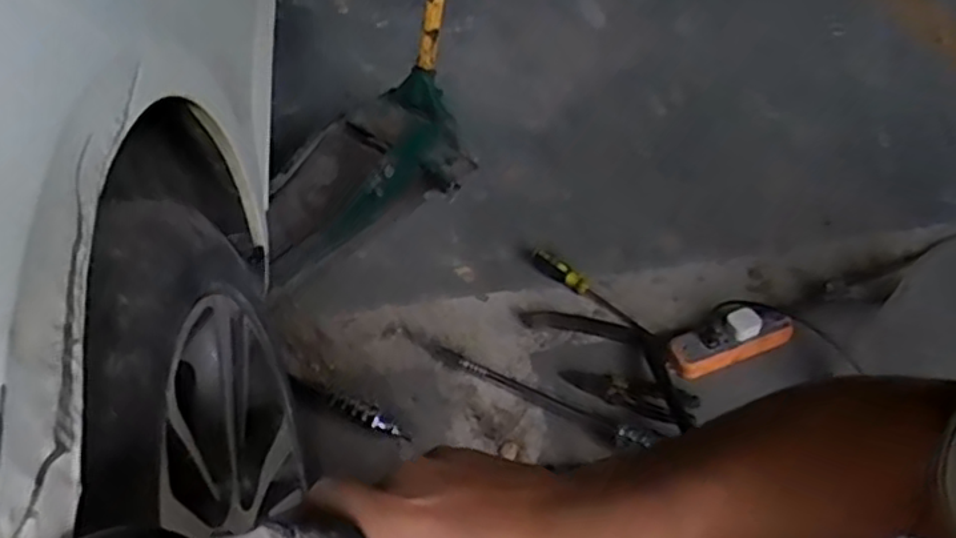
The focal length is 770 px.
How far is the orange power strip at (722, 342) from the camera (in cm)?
117.3
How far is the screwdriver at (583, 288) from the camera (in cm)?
136.2
